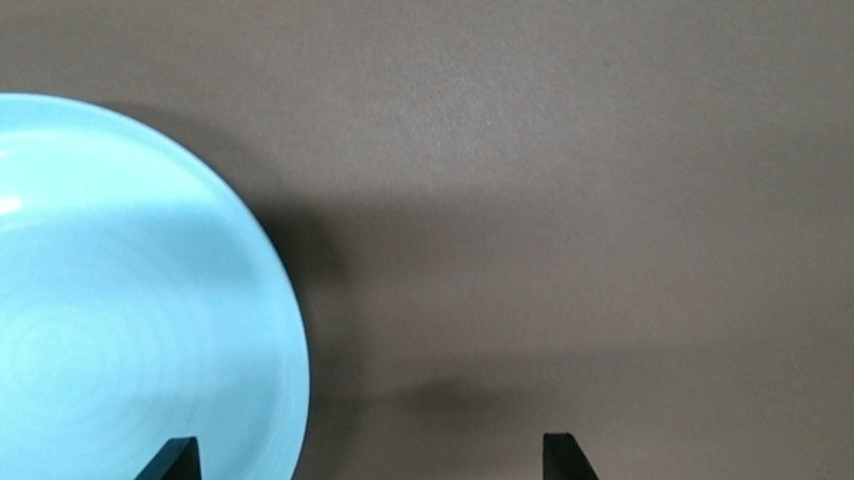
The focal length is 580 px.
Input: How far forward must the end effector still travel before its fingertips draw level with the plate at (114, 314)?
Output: 0.043 m
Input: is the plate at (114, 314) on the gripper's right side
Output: Nope
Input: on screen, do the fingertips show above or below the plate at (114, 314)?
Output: Below
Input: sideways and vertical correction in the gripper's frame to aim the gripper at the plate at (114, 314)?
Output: Left: 0.092 m, up: 0.027 m
